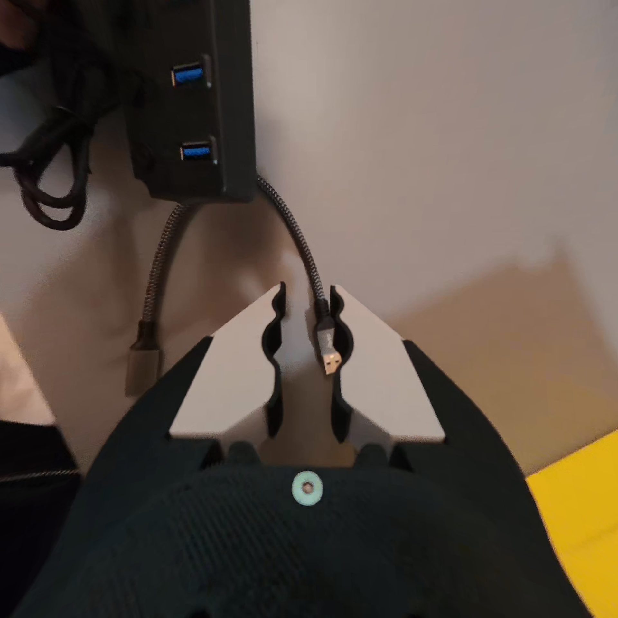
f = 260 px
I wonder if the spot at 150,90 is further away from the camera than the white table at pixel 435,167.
no
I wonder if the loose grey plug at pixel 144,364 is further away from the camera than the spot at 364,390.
yes
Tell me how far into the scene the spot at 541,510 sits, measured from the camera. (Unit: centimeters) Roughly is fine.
about 16 cm
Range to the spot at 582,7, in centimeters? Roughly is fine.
about 18 cm
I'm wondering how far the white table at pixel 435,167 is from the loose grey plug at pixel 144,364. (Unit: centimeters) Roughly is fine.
about 23 cm
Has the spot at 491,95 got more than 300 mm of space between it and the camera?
no
